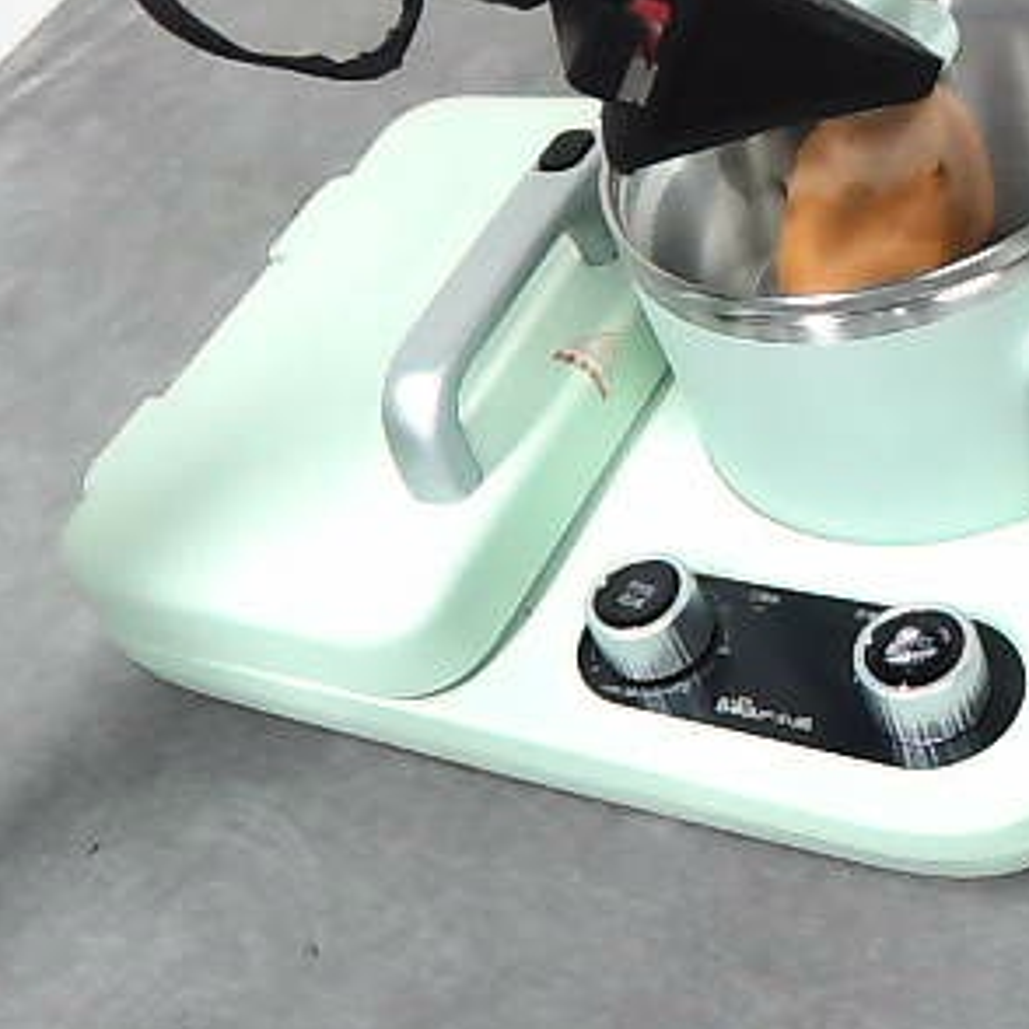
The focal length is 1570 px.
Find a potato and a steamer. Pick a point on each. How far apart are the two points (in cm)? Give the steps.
Potato: at (876, 197), depth ~ 42.3 cm
Steamer: at (890, 383), depth ~ 40.3 cm
Gap across the image ~ 5.4 cm
Depth gap = 42.3 - 40.3 = 2.0 cm
Straight-line distance = sqrt(gap across the image**2 + depth gap**2) = sqrt(5.4**2 + 2.0**2) = 5.8 cm
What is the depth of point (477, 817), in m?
0.515
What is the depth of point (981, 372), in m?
0.400
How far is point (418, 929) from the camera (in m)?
0.495
